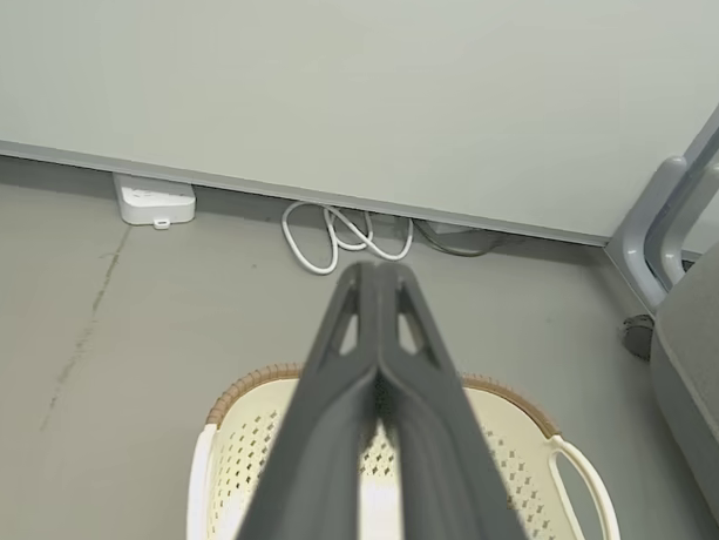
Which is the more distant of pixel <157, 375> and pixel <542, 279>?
pixel <542, 279>
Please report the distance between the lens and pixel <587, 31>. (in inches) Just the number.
25.8
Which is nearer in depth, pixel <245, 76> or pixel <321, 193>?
pixel <245, 76>
